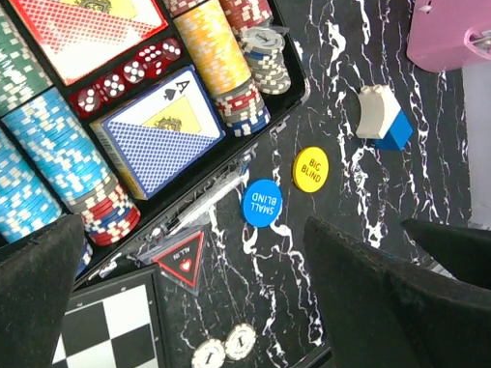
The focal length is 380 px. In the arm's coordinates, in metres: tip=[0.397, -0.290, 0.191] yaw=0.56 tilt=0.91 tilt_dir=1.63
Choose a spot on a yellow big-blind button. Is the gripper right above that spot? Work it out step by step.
Yellow big-blind button: at (311, 167)
Spot straight below the gripper: (97, 188)
Offset right in the picture ≈ 0.249 m
Offset up in the picture ≈ 0.003 m
Picture right, in the arm's axes = (cos(yaw), sin(yaw)) = (cos(0.56), sin(0.56)) = (0.847, 0.531)
Picture up, in the arm's axes = (-sin(yaw), cos(yaw)) = (-0.531, 0.847)
Move = offset right * picture right + offset up * picture up = 0.249 * (0.847, 0.531) + 0.003 * (-0.531, 0.847) = (0.209, 0.135) m
Target = tip + move = (0.397, -0.290) + (0.209, 0.135) = (0.606, -0.155) m
Distance to move = sqrt(0.209^2 + 0.135^2) = 0.249 m
Lined up (within 0.02 m)? 0.249 >= 0.02, so no
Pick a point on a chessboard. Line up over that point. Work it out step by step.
Chessboard: at (109, 362)
Spot straight below the gripper: (97, 188)
Offset right in the picture ≈ 0.016 m
Offset up in the picture ≈ -0.148 m
Picture right, in the arm's axes = (cos(yaw), sin(yaw)) = (cos(0.56), sin(0.56)) = (0.847, 0.531)
Picture up, in the arm's axes = (-sin(yaw), cos(yaw)) = (-0.531, 0.847)
Move = offset right * picture right + offset up * picture up = 0.016 * (0.847, 0.531) + (-0.148) * (-0.531, 0.847) = (0.092, -0.117) m
Target = tip + move = (0.397, -0.290) + (0.092, -0.117) = (0.489, -0.407) m
Distance to move = sqrt(0.092^2 + (-0.117)^2) = 0.149 m
Lined up to begin with (within 0.02 m)? 0.149 >= 0.02, so no
